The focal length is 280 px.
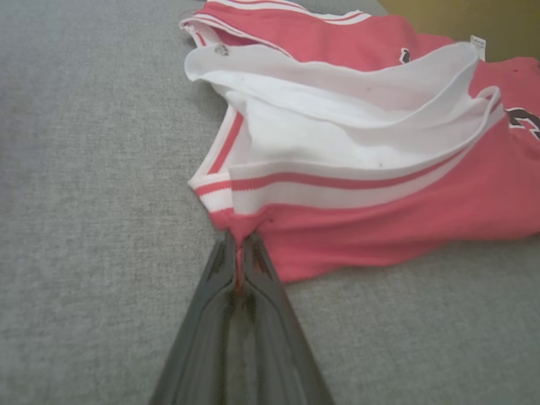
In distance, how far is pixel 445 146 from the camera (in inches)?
4.79

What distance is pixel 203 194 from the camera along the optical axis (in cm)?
10.2

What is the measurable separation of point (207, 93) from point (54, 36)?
9.9 cm

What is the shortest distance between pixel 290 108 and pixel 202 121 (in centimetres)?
4.2

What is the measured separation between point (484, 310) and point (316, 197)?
0.09 meters

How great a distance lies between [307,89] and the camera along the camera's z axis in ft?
0.44

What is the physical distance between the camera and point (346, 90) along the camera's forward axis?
0.14m

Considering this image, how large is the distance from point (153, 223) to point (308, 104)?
84 mm

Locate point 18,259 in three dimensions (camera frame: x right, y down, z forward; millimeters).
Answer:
(-76, 18, 74)

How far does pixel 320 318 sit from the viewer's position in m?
0.10

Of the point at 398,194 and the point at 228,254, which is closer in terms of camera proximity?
the point at 228,254

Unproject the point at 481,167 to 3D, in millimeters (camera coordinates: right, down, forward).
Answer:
(89, -15, 125)

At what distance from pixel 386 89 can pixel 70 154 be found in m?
0.14

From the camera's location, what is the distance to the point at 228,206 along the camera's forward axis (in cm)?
9.7

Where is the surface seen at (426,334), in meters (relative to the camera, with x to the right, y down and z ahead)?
(0.056, 0.047, 0.105)

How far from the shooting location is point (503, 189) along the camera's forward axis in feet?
0.41

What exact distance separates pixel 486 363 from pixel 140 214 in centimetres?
13.7

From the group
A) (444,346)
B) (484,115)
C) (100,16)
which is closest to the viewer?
(444,346)

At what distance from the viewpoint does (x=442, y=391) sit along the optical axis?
0.10 metres

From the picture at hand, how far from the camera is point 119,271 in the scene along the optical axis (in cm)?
8.2

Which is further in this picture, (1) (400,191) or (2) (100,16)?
(2) (100,16)

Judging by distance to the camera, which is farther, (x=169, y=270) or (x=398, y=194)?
(x=398, y=194)

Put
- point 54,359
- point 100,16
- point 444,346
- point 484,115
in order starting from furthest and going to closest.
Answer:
point 100,16 > point 484,115 > point 444,346 > point 54,359
